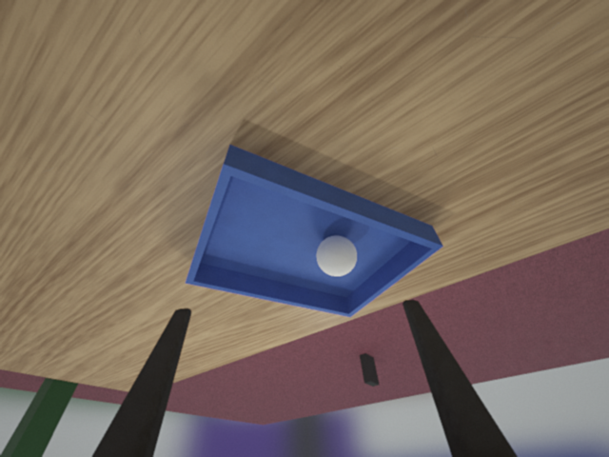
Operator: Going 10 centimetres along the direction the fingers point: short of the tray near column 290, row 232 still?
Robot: yes
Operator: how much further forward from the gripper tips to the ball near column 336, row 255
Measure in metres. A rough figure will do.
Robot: About 0.10 metres.
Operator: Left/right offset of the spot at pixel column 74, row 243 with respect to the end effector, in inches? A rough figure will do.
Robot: Roughly 9 inches left.
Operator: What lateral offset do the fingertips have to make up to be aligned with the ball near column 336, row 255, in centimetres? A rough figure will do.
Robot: 4 centimetres right.
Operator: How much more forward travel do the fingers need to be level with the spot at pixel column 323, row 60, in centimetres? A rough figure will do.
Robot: Roughly 13 centimetres ahead of the tips.
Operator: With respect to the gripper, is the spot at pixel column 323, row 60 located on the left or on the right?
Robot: Right, as far as I can tell.
